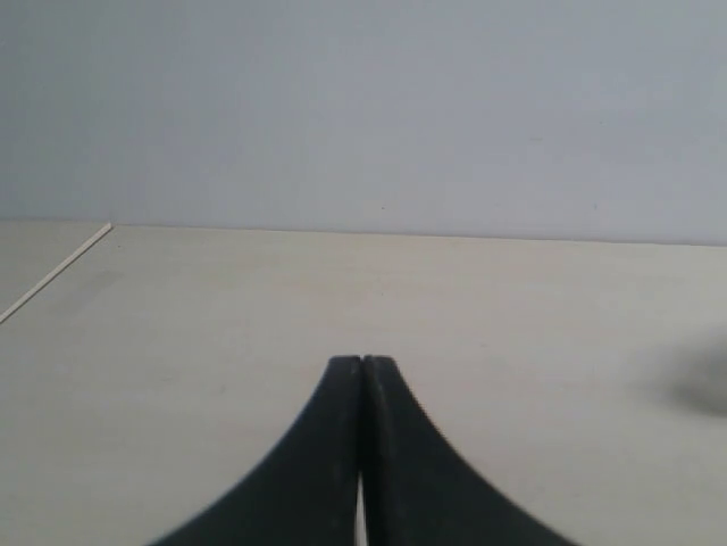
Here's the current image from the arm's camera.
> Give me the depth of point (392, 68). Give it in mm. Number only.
571
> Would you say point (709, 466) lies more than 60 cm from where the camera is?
No
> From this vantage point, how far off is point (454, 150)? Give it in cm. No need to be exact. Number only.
61
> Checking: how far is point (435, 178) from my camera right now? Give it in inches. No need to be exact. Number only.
25
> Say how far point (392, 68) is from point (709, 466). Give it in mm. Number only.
429
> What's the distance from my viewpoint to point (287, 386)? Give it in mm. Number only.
433
